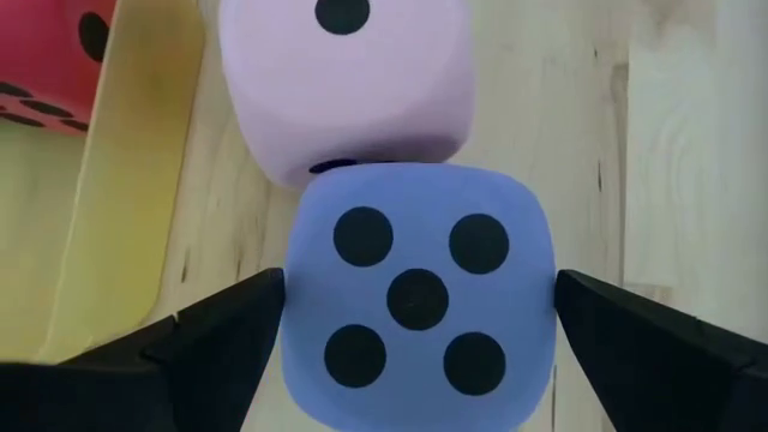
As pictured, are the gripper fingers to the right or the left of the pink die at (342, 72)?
Right.

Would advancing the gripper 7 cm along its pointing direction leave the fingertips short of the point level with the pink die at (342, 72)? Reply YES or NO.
NO.

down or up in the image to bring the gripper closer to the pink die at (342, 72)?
Up.

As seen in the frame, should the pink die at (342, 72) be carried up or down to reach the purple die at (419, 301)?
Down.

